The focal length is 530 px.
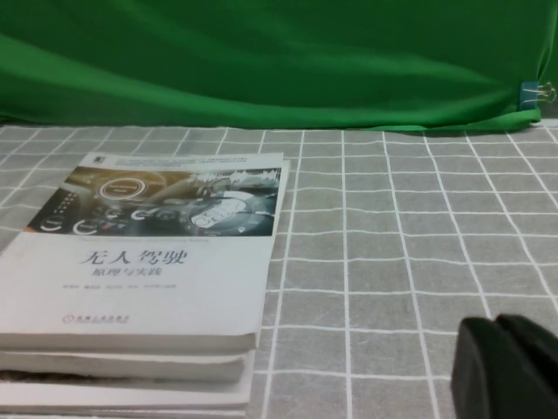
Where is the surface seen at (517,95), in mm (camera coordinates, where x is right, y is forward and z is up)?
(275, 603, 132)

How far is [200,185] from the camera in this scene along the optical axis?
1.558 feet

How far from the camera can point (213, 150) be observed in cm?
59.9

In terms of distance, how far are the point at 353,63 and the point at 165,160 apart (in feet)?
0.803

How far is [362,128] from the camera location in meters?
0.635

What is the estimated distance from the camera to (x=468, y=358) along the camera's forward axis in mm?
94

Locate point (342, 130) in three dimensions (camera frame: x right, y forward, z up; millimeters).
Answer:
(76, 632, 95)

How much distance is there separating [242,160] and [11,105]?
0.341 m

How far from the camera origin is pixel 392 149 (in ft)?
1.911

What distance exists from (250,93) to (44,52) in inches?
9.84

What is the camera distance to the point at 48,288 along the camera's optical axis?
13.69 inches

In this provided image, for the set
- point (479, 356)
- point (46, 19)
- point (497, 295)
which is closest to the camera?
point (479, 356)

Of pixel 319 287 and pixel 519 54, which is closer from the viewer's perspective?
pixel 319 287

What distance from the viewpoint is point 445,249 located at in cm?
41.4

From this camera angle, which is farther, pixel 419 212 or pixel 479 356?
pixel 419 212

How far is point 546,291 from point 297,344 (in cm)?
18.2

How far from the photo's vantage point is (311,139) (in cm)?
61.5

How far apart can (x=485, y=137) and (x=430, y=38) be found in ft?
0.416

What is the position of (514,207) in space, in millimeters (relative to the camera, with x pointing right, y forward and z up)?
(210, 464, 2)

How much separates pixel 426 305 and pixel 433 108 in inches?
13.03

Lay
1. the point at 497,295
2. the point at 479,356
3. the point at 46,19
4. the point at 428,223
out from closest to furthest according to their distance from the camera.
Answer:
the point at 479,356 → the point at 497,295 → the point at 428,223 → the point at 46,19

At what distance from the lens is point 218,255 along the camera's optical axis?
37.8cm

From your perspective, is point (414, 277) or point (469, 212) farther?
point (469, 212)
